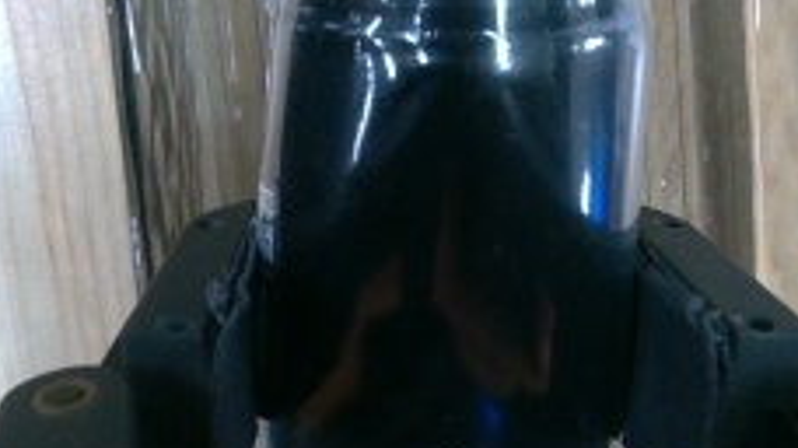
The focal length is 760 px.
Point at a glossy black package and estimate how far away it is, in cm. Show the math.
Pixel: (446, 292)
Opposite edges: (260, 207), (630, 225)
Span in pixels = √((630 - 260)² + (225 - 207)²) = 370 px
Real span ≈ 4.1 cm
Distance from the camera = focal length · real span / span in pixels = 760 · 4.1 / 370 = 8.4 cm
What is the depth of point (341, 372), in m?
0.082
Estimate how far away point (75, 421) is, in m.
0.065
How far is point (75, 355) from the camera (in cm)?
20.5
